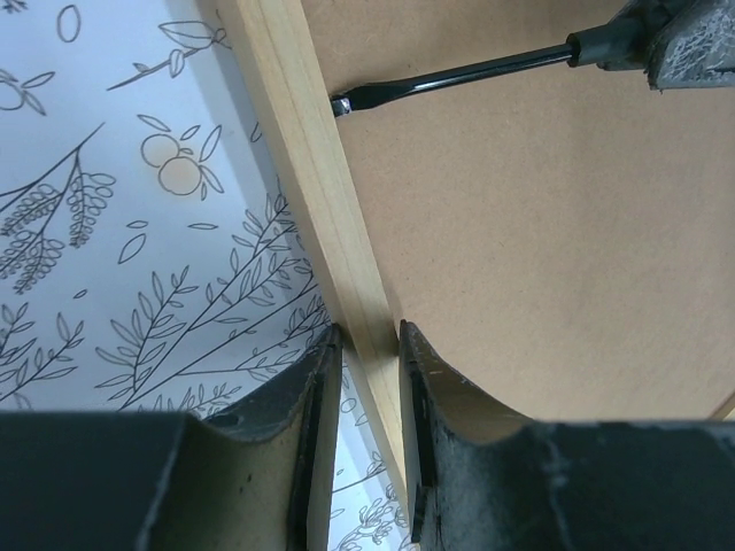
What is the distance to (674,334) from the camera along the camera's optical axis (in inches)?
10.67

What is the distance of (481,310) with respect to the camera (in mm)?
179

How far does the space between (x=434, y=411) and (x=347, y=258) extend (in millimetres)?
65

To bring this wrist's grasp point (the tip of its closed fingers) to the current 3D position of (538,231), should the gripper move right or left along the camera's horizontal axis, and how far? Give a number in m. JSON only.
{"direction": "right", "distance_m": 0.068}

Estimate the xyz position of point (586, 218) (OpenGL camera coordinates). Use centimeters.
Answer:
(9.2, 2.5, -19.5)

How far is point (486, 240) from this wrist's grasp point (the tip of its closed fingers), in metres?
0.059

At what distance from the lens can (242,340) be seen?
13.6 centimetres

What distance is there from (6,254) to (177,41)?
0.062m

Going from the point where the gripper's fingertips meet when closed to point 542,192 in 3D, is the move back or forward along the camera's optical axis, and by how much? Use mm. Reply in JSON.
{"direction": "forward", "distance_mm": 27}

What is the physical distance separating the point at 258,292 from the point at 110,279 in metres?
0.039

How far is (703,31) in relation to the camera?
0.108 m

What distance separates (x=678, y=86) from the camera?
0.380 feet

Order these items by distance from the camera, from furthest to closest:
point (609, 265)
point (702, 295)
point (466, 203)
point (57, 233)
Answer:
point (702, 295), point (609, 265), point (466, 203), point (57, 233)

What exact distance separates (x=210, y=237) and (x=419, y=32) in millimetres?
85

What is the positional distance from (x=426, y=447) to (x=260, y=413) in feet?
0.093

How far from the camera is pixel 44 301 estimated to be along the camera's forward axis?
0.106 metres

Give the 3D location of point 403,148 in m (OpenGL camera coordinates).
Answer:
(0.009, 0.040, -0.140)

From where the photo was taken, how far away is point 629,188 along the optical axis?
0.673 ft

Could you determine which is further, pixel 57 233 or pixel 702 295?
pixel 702 295

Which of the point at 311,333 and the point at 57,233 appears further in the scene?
the point at 311,333

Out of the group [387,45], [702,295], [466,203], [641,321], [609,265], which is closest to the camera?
[387,45]

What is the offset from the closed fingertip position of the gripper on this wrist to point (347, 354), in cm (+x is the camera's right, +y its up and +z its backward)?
(-0.7, -0.6, -0.1)

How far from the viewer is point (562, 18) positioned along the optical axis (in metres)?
0.158

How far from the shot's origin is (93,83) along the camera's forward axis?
0.100 m

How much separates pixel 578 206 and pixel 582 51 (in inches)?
3.03

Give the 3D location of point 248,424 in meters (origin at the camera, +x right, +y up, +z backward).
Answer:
(-0.020, -0.023, -0.071)

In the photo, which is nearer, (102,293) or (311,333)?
(102,293)
